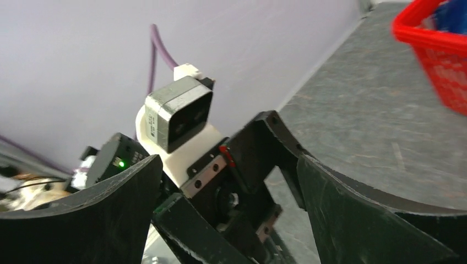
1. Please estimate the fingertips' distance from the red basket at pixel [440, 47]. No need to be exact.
35 cm
